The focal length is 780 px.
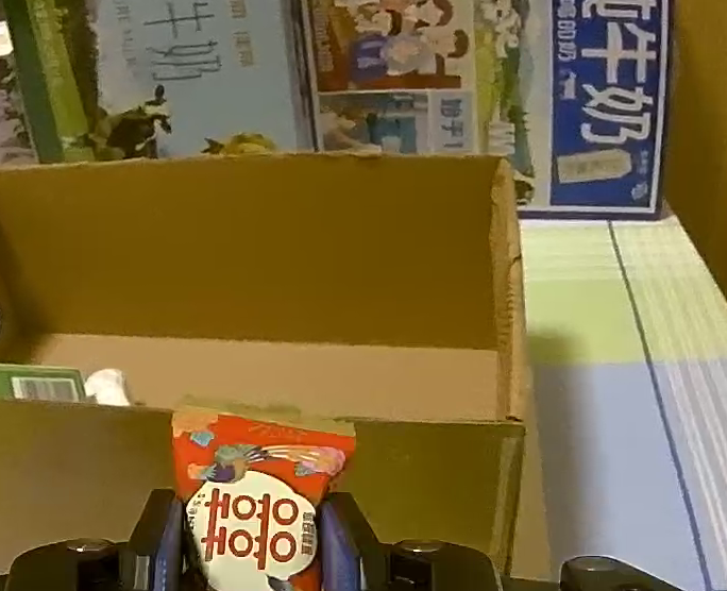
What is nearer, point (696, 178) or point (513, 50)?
point (513, 50)

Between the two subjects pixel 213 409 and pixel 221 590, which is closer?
pixel 221 590

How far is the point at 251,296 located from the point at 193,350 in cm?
5.6

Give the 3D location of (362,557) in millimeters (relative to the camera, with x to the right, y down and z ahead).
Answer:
(1, 36, 105)

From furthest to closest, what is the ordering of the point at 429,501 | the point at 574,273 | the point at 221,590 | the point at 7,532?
the point at 574,273 → the point at 7,532 → the point at 429,501 → the point at 221,590

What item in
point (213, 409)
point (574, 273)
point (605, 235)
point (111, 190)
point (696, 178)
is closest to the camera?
point (213, 409)

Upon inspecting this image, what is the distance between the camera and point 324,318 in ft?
1.605

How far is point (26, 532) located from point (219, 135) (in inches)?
13.51

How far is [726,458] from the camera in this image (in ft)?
1.304

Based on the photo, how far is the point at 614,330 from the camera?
0.503 metres

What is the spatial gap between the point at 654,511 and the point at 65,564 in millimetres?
348

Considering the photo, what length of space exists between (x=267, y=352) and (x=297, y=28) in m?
0.241

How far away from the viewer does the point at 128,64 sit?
1.759ft

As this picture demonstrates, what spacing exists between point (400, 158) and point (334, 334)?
0.126 metres

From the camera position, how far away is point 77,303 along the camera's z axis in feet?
1.666

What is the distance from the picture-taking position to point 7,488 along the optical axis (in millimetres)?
296

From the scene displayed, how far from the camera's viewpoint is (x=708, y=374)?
1.498 feet

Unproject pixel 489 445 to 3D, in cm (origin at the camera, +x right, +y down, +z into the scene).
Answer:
(4.1, 4.7, 25.0)

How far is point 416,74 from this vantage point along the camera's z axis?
1.901ft

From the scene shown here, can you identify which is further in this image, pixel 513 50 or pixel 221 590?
pixel 513 50

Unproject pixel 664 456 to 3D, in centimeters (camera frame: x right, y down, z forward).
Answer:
(16.5, 8.5, 40.5)

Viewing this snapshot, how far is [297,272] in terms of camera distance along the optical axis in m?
0.472

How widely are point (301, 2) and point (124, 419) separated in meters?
0.393
